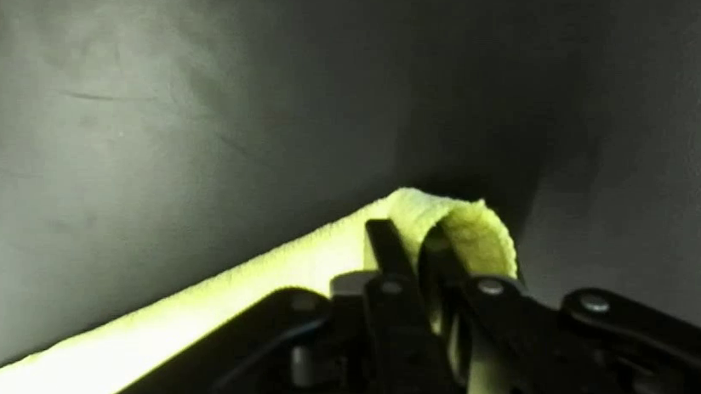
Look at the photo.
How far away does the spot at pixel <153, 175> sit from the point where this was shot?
About 22.0cm.
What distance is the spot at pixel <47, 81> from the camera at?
About 21.8cm.
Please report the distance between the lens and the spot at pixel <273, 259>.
About 21.1cm.
